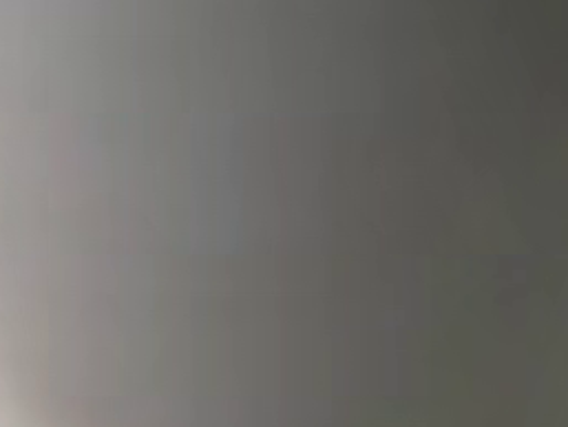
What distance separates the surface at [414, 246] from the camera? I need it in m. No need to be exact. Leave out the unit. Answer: 0.05
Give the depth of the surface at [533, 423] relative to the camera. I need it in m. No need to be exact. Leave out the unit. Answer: 0.05
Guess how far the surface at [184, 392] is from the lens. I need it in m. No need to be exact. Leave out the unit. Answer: 0.05
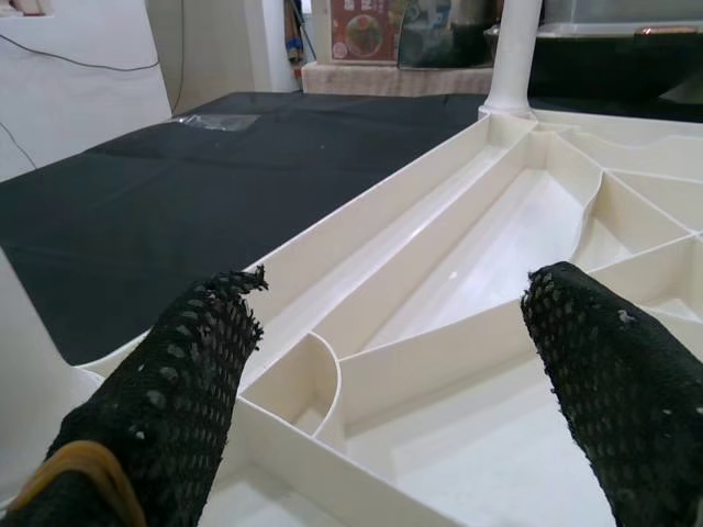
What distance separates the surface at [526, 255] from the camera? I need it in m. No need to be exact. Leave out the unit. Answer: 0.25
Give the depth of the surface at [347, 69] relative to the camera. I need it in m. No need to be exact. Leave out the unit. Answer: 0.99
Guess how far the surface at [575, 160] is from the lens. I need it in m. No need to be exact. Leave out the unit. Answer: 0.32
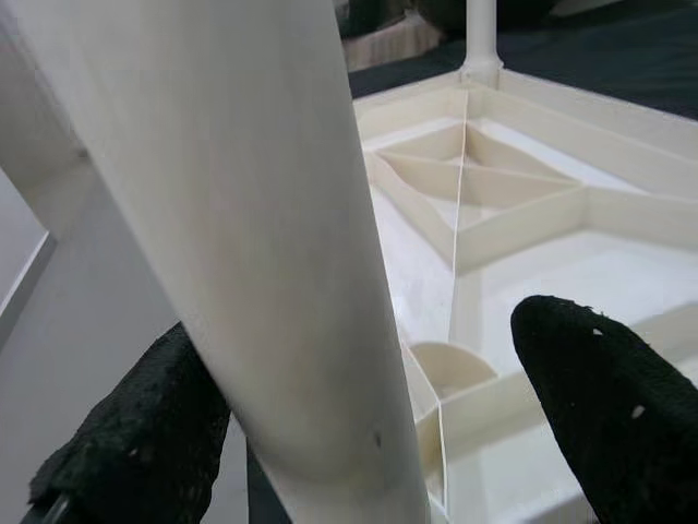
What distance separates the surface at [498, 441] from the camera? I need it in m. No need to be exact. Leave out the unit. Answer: 0.17
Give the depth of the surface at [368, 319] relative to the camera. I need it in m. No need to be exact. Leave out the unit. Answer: 0.07
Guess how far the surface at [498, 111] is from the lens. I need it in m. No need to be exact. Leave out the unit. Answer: 0.47
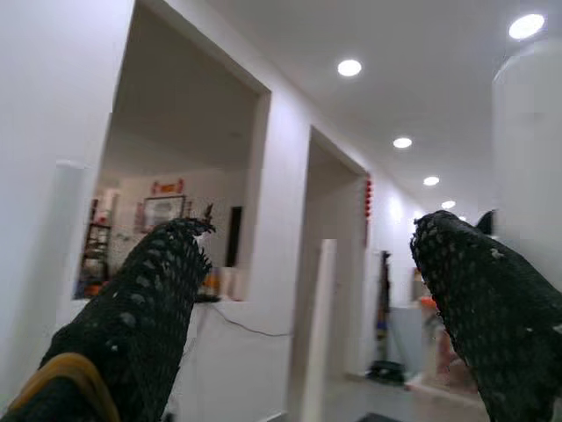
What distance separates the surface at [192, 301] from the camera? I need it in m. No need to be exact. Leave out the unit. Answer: 0.09
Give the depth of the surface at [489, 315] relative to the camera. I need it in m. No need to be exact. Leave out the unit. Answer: 0.07
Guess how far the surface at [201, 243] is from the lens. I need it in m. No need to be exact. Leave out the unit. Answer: 0.09
